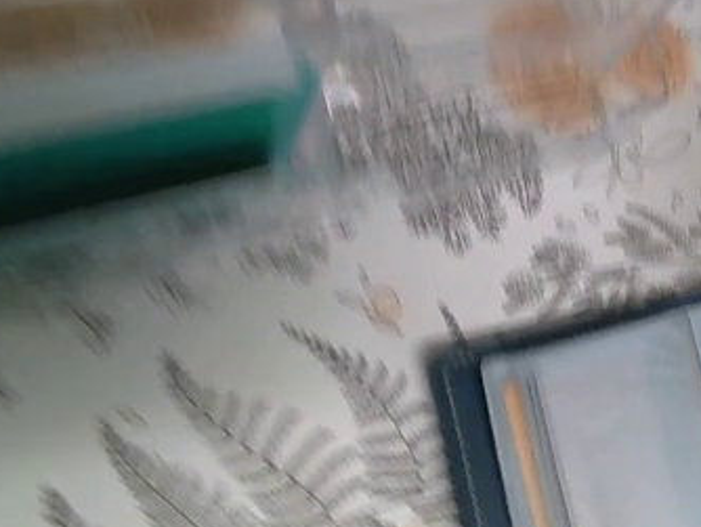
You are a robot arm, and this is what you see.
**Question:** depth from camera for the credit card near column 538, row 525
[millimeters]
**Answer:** 211 mm

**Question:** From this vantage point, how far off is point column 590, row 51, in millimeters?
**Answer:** 250 mm

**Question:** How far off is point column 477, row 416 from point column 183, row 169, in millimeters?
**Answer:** 96 mm

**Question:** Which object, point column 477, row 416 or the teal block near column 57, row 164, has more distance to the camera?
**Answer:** point column 477, row 416

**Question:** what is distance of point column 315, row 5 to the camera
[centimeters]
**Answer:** 22.3 cm

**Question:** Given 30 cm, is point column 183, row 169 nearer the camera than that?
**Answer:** yes

